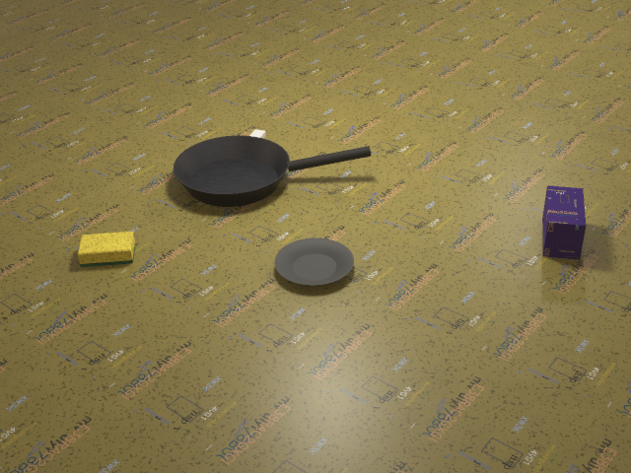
Measured from the camera, is the plate near 314,261 farther than the pan near 244,168?
nope
For the spot at pixel 119,68 and the spot at pixel 565,189, how much farther from the camera is the first?
0.69 metres
Does the box near 563,223 or the spot at pixel 202,110 sit farther from the camera?
the spot at pixel 202,110
Work out how far the sponge near 106,248 is from the camera's viewpoint.
1.59 metres
Pick the nearer of the spot at pixel 371,297 and the spot at pixel 187,179.
the spot at pixel 371,297
